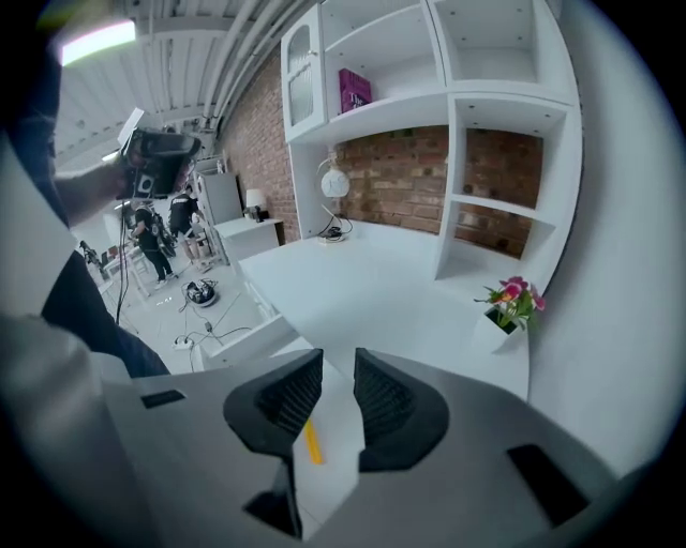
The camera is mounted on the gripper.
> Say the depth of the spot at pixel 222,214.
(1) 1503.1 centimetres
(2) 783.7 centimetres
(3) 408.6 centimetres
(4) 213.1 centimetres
(4) 213.1 centimetres
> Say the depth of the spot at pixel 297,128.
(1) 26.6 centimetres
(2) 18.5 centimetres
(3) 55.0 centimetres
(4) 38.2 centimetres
(3) 55.0 centimetres
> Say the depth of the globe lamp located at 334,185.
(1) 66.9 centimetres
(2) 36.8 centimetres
(1) 66.9 centimetres
